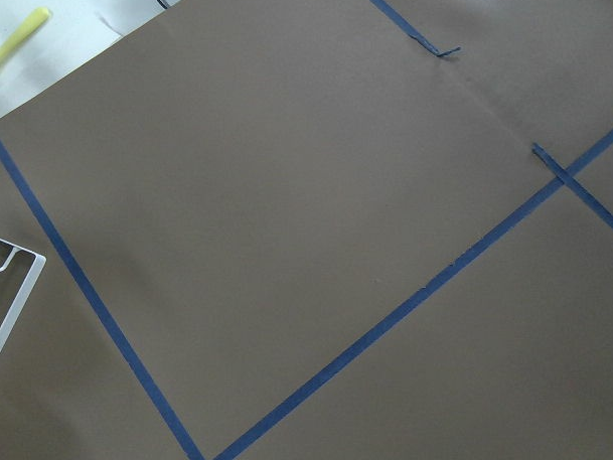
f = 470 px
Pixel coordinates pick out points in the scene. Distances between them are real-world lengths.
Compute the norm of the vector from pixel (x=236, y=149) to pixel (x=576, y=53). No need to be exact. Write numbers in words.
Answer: three hundred forty-seven millimetres
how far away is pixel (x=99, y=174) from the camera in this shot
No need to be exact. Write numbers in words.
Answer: four hundred fifty-three millimetres
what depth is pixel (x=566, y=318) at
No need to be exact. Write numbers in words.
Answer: three hundred eighty-eight millimetres
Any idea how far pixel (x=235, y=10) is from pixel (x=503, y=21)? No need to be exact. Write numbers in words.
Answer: two hundred seventy-eight millimetres
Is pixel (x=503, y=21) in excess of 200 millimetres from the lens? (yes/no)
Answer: yes
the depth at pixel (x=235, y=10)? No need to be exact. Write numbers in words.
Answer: five hundred one millimetres
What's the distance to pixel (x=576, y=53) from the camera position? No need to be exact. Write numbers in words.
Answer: four hundred sixty-two millimetres
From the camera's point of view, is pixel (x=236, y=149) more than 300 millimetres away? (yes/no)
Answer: yes
